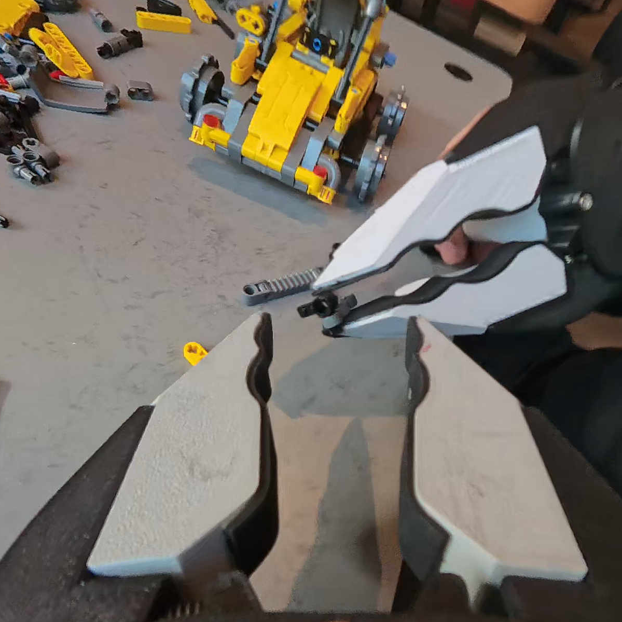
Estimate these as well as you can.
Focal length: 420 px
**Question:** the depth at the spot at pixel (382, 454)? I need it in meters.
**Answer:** Roughly 0.179 meters from the viewpoint.

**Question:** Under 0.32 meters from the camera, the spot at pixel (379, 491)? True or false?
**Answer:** True

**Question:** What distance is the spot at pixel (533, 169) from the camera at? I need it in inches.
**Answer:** 6.3 inches from the camera.

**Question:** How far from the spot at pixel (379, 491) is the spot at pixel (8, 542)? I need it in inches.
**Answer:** Best guess: 5.1 inches.

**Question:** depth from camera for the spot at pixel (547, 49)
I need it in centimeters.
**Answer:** I'd say 80.9 centimeters.

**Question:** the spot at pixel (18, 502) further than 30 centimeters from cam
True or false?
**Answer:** False

